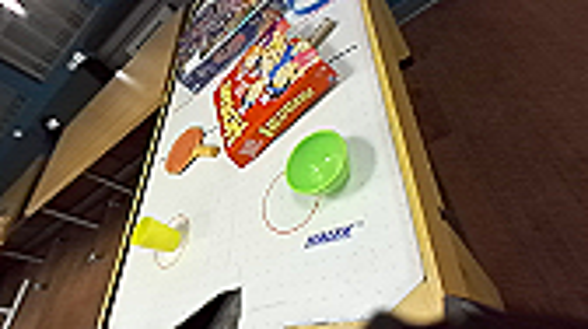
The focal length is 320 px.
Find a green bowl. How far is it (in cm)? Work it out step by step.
Pixel: (316, 169)
Endpoints: (318, 134), (318, 194)
Span in pixels = 194 − 134 = 60 px
Physical span ≈ 9.7 cm
Depth = focal length × physical span / span in pixels = 320 × 9.7 / 60 = 51.7 cm
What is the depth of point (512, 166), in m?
1.097
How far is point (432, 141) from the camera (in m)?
1.340
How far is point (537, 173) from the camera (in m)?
1.039
